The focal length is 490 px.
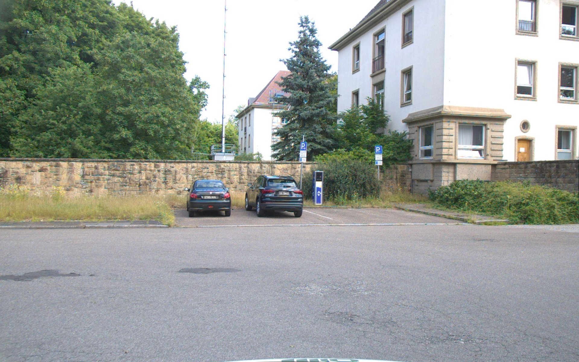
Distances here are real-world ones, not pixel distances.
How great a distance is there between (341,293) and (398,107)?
86.8 ft

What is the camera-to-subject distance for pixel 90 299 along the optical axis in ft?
18.6

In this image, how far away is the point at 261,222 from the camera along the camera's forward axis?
56.7 feet

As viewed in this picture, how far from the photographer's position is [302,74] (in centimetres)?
3102

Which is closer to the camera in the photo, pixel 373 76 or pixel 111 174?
pixel 111 174

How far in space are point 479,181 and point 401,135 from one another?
7160 millimetres

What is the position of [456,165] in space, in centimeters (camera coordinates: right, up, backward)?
(882, 67, -2649)

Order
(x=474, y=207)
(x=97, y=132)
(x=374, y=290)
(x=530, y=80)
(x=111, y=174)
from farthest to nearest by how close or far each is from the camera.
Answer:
1. (x=97, y=132)
2. (x=530, y=80)
3. (x=111, y=174)
4. (x=474, y=207)
5. (x=374, y=290)

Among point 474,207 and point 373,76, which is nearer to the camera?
point 474,207

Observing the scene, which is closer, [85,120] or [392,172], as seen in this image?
[392,172]

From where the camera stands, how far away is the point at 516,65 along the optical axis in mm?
27501

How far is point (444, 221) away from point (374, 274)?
11.9 metres

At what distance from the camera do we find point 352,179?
25571 mm

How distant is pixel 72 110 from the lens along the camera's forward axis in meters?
35.7

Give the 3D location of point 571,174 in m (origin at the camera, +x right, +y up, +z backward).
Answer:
(12.61, 0.15, -22.16)

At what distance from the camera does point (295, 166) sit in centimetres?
2761

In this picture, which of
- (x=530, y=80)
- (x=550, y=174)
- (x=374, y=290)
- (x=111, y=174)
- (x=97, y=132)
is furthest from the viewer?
(x=97, y=132)

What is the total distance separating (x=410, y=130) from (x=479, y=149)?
13.8ft

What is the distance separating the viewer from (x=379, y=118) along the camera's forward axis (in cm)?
3140

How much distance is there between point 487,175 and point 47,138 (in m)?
26.9

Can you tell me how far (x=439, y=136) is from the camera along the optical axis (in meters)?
26.8

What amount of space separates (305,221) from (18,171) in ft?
50.0

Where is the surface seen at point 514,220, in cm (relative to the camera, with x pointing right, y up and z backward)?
(863, -158, -1914)
